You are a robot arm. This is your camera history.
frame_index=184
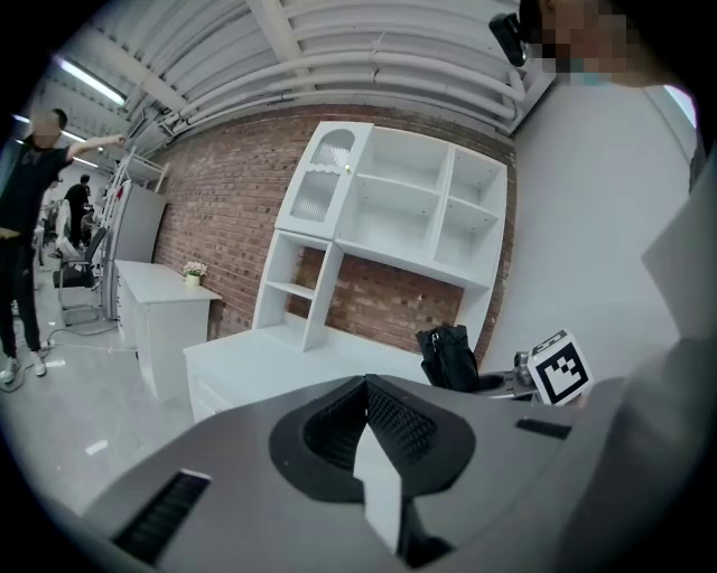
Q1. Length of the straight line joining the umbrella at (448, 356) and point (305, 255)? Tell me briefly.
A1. They're about 95.7 centimetres apart.

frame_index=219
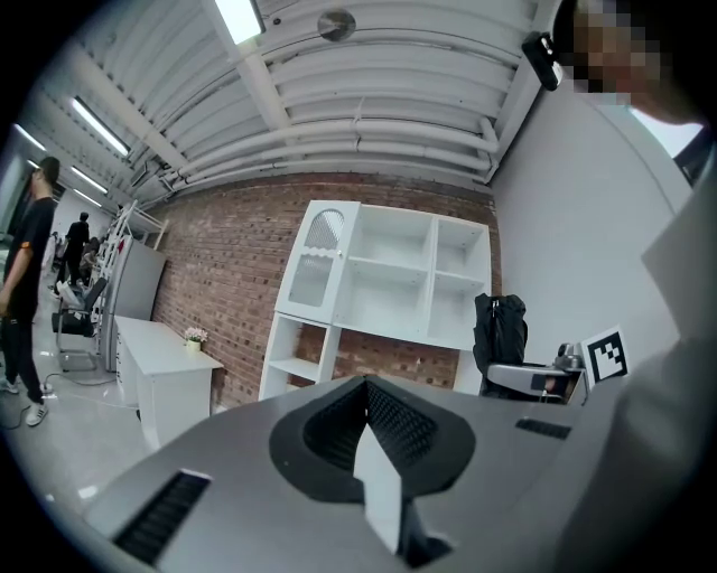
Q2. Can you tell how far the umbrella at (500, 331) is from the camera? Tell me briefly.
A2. 19.9 centimetres from the camera.

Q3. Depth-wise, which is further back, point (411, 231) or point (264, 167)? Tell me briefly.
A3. Point (264, 167) is further.

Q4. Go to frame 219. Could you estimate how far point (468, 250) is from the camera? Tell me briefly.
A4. The depth is 90.6 centimetres.

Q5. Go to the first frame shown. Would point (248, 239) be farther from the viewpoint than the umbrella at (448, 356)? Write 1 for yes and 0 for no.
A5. 1

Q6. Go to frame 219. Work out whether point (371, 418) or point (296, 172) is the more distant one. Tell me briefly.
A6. Point (296, 172).

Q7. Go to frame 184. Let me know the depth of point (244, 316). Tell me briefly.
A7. Estimated at 106.2 centimetres.

